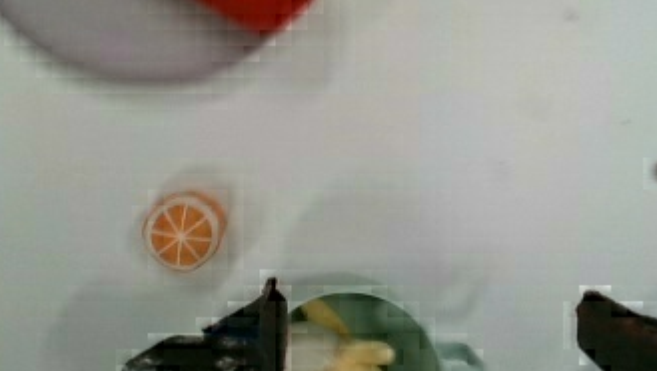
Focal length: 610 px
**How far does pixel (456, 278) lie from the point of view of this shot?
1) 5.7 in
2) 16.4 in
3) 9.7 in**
2) 16.4 in

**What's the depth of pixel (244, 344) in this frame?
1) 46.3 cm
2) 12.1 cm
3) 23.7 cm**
2) 12.1 cm

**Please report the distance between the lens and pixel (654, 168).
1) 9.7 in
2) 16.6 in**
2) 16.6 in

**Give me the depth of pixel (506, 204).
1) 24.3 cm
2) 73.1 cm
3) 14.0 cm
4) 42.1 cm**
4) 42.1 cm

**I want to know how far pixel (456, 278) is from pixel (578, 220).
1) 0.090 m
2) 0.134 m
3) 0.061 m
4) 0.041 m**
1) 0.090 m

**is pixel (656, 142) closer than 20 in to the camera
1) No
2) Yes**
2) Yes

